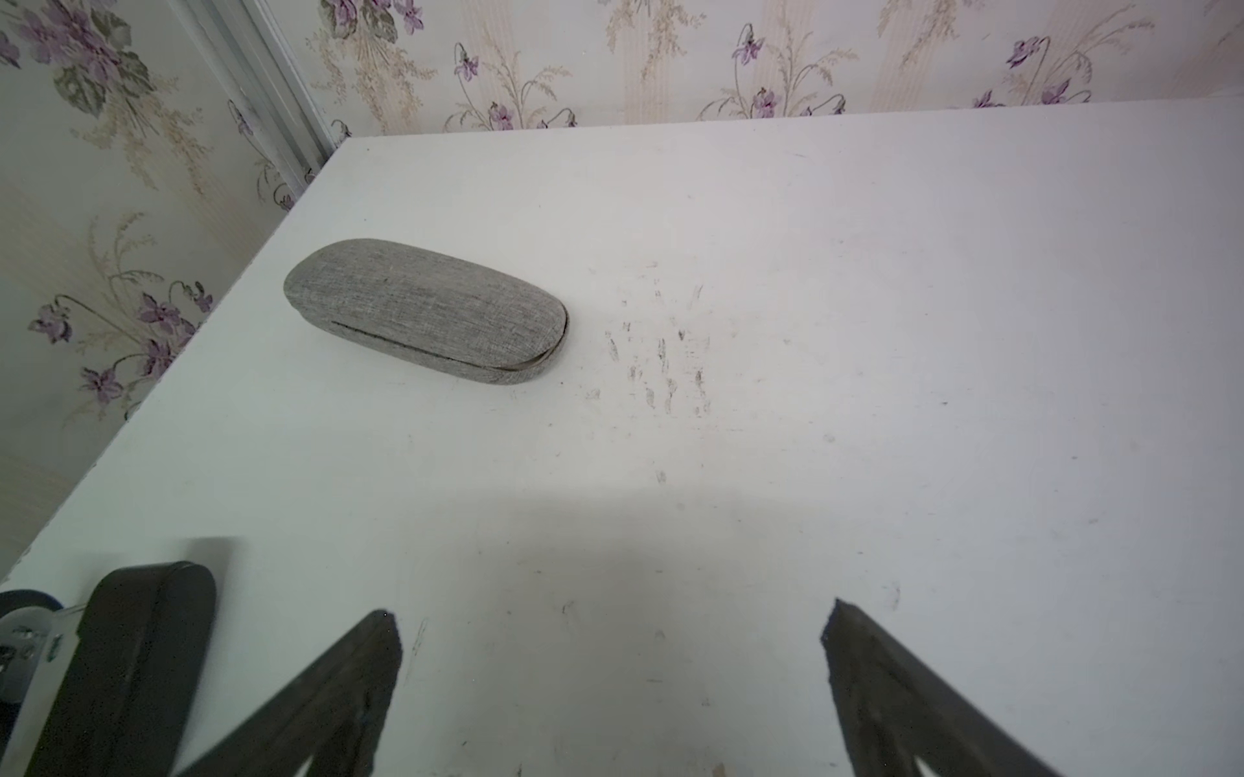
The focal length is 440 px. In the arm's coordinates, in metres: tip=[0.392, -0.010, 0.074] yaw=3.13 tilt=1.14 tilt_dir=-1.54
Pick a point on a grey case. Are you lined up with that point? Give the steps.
Grey case: at (426, 309)
Spot straight below the gripper: (635, 672)
Offset right in the picture ≈ -0.102 m
Offset up in the picture ≈ 0.148 m
Picture right, in the arm's axes = (cos(yaw), sin(yaw)) = (cos(3.13), sin(3.13)) = (-1.000, 0.012)
Picture up, in the arm's axes = (-sin(yaw), cos(yaw)) = (-0.012, -1.000)
Move = offset right · picture right + offset up · picture up = -0.102 · (-1.000, 0.012) + 0.148 · (-0.012, -1.000) = (0.100, -0.149) m
Target = tip + move = (0.392, -0.010) + (0.100, -0.149) = (0.492, -0.159) m
Distance to move = √(0.100² + (-0.149)²) = 0.179 m
Lined up (within 0.02 m)? 0.179 ≥ 0.02, so no
